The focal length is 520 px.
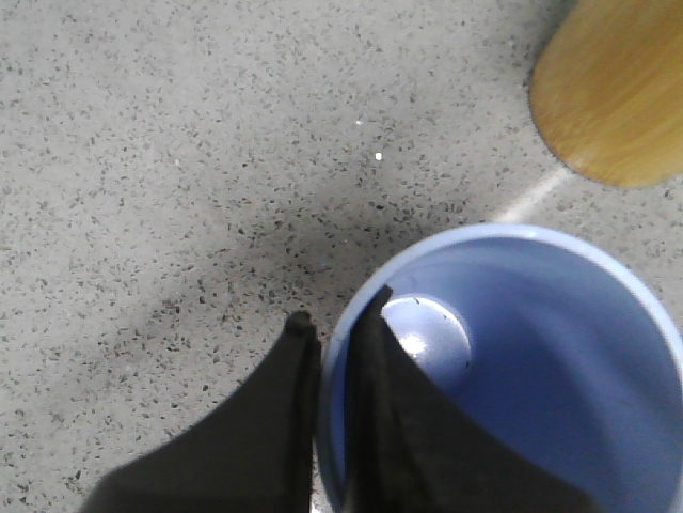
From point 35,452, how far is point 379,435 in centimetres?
19.2

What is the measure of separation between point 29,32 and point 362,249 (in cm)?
18.5

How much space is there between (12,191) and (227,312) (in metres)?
0.11

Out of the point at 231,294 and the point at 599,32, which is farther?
the point at 231,294

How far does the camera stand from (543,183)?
22.9cm

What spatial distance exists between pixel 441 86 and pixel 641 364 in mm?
156

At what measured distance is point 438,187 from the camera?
0.23 metres

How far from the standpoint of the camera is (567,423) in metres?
0.14

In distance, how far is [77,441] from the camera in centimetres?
21.2

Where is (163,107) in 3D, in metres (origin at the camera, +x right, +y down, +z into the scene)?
(-0.081, -0.057, 0.238)

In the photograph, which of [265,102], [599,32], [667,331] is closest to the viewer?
[667,331]

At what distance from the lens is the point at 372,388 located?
0.09 meters

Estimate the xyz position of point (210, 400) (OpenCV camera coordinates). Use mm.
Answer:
(-54, 68, 214)

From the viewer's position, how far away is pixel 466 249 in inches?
5.22

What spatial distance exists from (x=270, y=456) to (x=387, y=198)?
0.563ft

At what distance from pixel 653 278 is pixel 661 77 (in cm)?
9.8

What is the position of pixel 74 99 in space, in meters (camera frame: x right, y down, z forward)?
(-0.121, -0.060, 0.238)

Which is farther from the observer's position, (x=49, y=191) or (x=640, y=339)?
(x=49, y=191)

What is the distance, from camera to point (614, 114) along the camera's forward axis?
0.19 m

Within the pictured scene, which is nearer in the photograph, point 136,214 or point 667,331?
point 667,331

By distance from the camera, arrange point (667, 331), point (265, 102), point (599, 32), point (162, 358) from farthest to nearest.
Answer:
1. point (265, 102)
2. point (162, 358)
3. point (599, 32)
4. point (667, 331)

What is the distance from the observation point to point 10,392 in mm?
216

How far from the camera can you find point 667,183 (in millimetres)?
230
